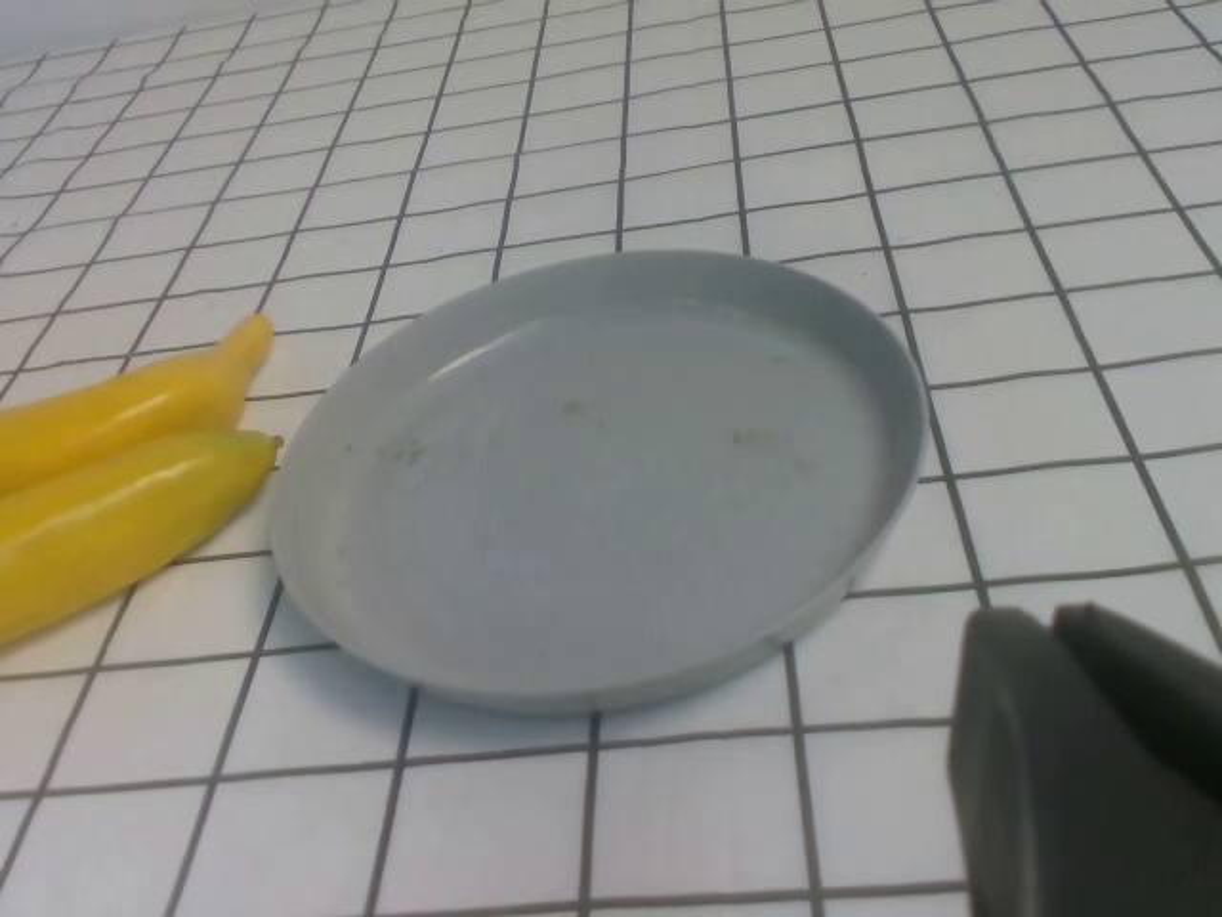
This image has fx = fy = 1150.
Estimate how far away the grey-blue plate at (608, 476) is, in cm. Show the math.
Actual size ≈ 19.1 cm
Edges: (277, 565), (923, 403)
Size in pixels = √((923 − 277)² + (565 − 403)²) = 666 px
Distance from the camera = focal length × actual size / size in pixels = 1150 × 19.1 / 666 = 33.0 cm
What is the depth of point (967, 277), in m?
0.400
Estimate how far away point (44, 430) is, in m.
0.373
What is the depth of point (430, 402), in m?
0.400
